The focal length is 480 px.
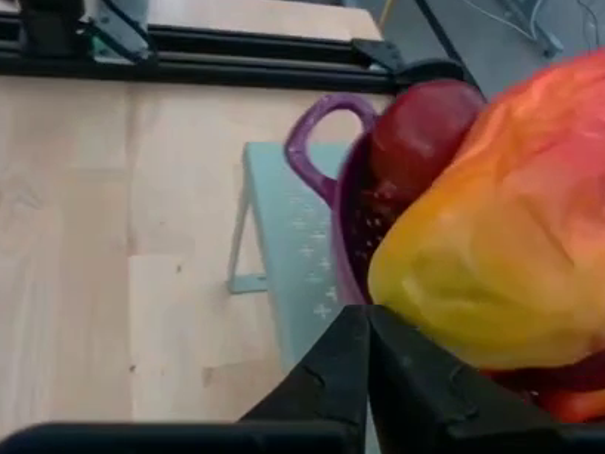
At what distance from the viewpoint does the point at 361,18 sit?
2.202ft

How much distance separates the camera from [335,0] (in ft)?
7.88

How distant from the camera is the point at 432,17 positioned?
2.56m

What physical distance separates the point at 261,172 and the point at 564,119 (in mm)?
167

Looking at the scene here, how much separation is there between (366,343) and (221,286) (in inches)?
12.08

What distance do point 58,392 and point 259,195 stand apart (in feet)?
0.64

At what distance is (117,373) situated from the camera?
322 millimetres

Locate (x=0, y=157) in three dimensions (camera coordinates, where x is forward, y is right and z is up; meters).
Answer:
(0.406, -0.252, 0.058)

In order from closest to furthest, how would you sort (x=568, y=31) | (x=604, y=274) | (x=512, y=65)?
(x=604, y=274) → (x=512, y=65) → (x=568, y=31)

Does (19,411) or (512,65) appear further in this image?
(512,65)

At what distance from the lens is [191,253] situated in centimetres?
39.0

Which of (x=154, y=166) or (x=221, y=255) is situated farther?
(x=154, y=166)

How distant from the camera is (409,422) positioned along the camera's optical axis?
0.07 metres

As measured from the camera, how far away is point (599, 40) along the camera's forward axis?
9.269ft

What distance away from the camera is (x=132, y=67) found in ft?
1.58

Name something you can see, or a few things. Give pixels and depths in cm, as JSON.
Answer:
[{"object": "red-orange-yellow fruit", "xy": [567, 209], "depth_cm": 10.0}, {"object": "purple bowl", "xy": [349, 195], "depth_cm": 16.3}]

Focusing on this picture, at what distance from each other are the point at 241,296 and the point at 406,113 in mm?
247

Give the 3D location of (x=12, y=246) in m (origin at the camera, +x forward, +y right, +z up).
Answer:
(0.360, -0.216, -0.015)
